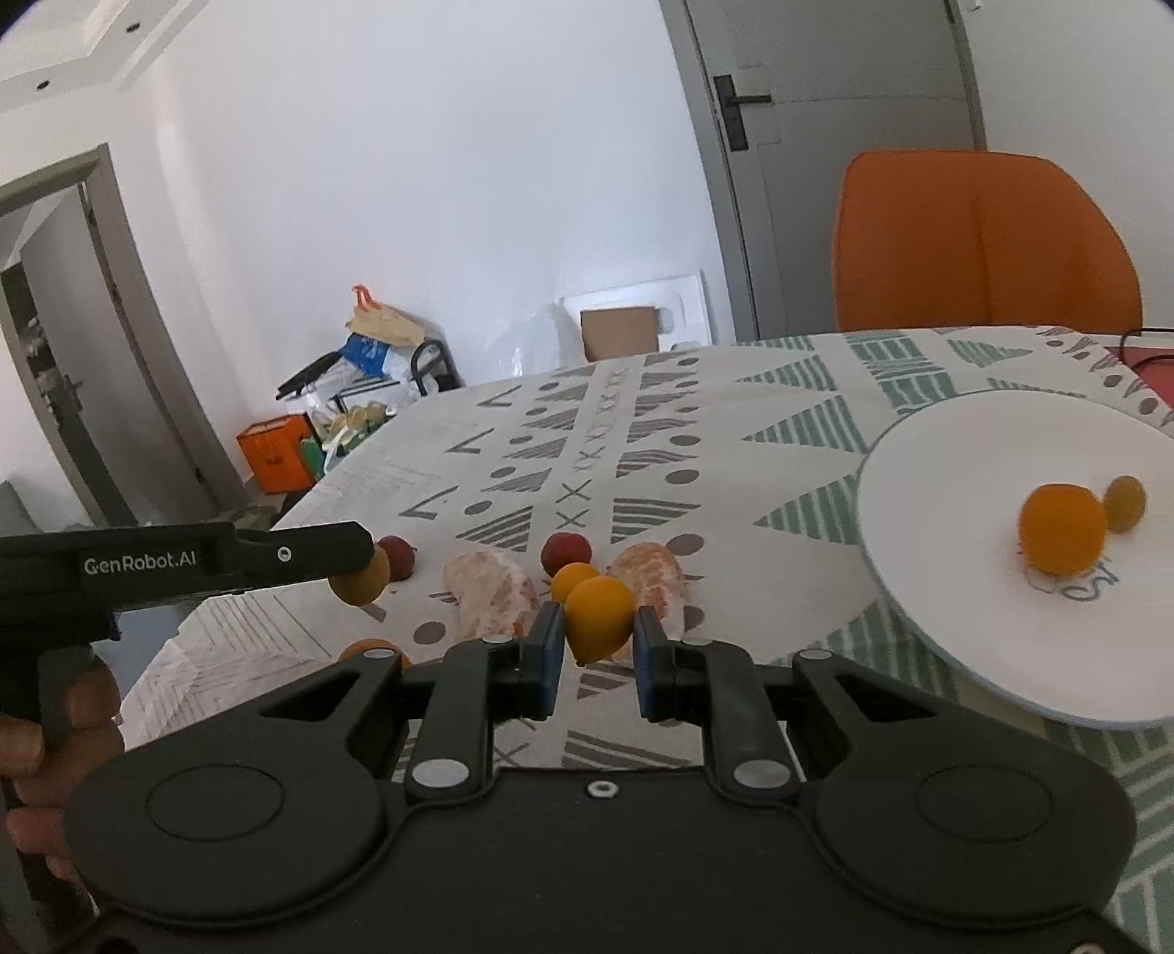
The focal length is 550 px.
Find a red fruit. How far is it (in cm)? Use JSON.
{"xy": [564, 548], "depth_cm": 26.3}
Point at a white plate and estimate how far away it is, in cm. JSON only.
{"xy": [963, 459], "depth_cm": 22.7}
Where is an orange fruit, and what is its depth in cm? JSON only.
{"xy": [1062, 518], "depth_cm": 16.3}
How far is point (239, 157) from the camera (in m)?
1.547
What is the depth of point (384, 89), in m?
1.364
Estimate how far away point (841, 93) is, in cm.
113.5
